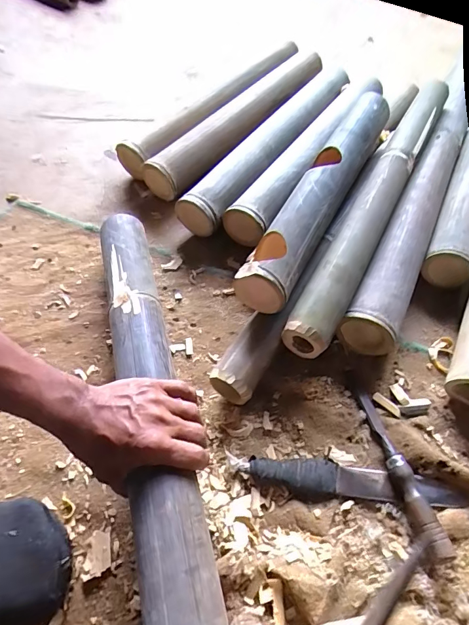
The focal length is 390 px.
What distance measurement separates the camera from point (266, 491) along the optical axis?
457mm

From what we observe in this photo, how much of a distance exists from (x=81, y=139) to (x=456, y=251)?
762 mm

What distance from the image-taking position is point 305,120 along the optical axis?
78.4 centimetres

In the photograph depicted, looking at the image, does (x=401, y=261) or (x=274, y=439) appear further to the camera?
(x=401, y=261)

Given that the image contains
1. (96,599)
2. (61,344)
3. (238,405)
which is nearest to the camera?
(96,599)

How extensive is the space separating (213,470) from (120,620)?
0.170 metres

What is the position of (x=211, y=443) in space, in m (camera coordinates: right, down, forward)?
(-0.029, 0.165, 0.489)

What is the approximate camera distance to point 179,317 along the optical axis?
0.593 meters

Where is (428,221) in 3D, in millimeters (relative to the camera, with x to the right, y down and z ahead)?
(304, -142, 607)

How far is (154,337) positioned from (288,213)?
253 millimetres

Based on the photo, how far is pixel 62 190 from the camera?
2.433ft

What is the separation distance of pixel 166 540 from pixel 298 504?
0.175 meters

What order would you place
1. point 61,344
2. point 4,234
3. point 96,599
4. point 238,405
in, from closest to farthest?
point 96,599, point 238,405, point 61,344, point 4,234

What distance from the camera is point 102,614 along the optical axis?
396 millimetres

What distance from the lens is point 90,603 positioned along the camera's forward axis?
1.317ft

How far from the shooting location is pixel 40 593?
38.4 cm

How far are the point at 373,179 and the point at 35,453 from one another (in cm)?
63.0

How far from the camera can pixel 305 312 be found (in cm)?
48.9

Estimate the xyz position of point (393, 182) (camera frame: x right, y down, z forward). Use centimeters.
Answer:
(25.5, -20.9, 62.2)

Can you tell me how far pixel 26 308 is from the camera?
593 millimetres

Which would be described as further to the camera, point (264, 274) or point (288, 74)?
point (288, 74)

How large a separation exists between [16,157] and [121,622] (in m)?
0.807

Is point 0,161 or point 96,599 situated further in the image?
point 0,161
